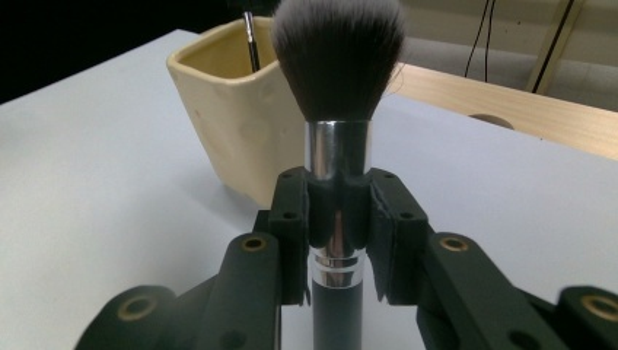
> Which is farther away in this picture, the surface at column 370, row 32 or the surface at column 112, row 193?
The surface at column 112, row 193
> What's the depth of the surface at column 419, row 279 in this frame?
73 millimeters
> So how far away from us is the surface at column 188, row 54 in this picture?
206 millimeters
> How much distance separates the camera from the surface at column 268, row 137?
188 millimeters
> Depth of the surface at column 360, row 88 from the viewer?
67 millimeters
